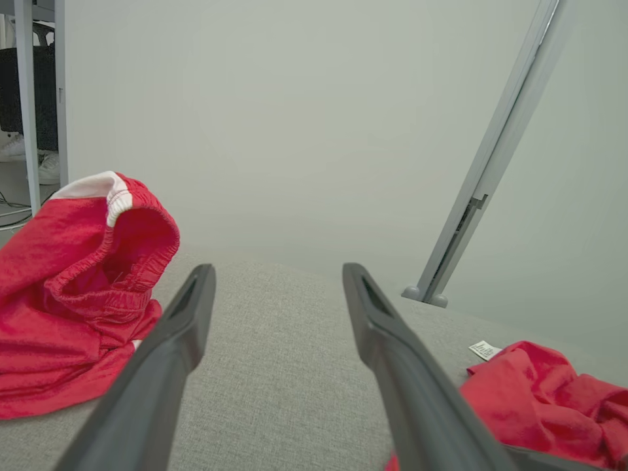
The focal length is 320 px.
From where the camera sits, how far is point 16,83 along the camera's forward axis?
1.384m

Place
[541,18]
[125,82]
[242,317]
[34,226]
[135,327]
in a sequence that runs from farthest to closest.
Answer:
[125,82] > [541,18] > [242,317] > [135,327] > [34,226]

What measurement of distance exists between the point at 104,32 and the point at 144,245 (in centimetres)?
73.0

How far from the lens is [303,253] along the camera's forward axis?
83.8 cm

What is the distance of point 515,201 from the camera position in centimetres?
74.9

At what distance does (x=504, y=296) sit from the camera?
0.827m

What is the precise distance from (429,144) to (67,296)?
2.339 ft

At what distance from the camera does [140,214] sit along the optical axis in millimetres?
218

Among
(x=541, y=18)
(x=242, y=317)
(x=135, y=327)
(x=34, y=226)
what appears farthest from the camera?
(x=541, y=18)

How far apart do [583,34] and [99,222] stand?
0.867 m

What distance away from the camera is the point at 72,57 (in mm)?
710

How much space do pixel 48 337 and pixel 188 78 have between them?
67.2cm

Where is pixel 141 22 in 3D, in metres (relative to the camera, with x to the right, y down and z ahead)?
(-0.376, -0.468, 0.680)

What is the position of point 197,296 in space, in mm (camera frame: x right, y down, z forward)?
(-32, 17, 85)

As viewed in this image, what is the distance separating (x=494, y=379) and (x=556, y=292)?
0.695 meters

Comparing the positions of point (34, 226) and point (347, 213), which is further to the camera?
point (347, 213)

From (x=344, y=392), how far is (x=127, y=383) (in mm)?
250

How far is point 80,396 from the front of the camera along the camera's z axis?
0.660 feet

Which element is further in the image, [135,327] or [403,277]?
[403,277]

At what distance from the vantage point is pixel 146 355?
0.066 m

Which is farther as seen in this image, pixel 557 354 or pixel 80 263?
pixel 557 354

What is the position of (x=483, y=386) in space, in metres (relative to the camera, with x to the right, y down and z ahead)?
(0.140, 0.125, 0.267)

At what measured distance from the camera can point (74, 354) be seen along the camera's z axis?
0.687 ft
